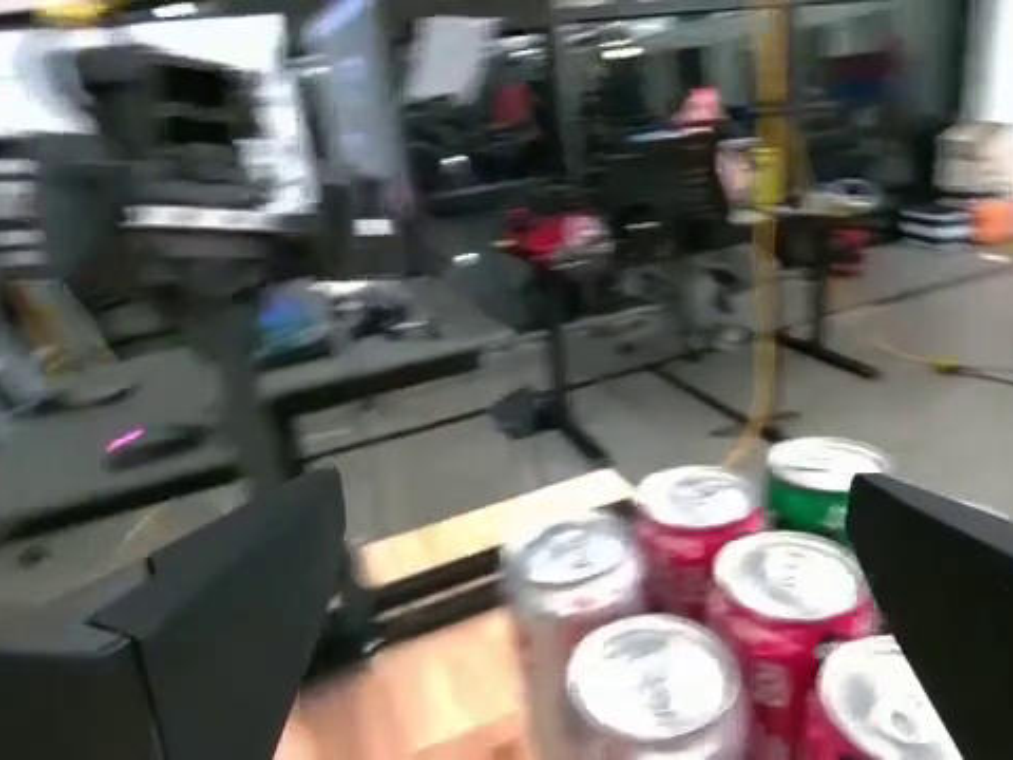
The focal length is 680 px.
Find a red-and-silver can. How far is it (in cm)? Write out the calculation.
Location: (655, 685)
Endpoints: (568, 687), (741, 687)
Span in pixels = 741 - 568 = 173 px
Physical span ≈ 5.9 cm
Depth = focal length · physical span / span in pixels = 680 · 5.9 / 173 = 23.2 cm
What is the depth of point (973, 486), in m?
2.183
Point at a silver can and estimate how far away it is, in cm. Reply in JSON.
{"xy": [570, 558], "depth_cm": 29.7}
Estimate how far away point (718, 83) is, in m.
3.488
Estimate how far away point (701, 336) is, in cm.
340.0
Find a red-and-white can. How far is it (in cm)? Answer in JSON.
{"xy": [792, 604], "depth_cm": 25.5}
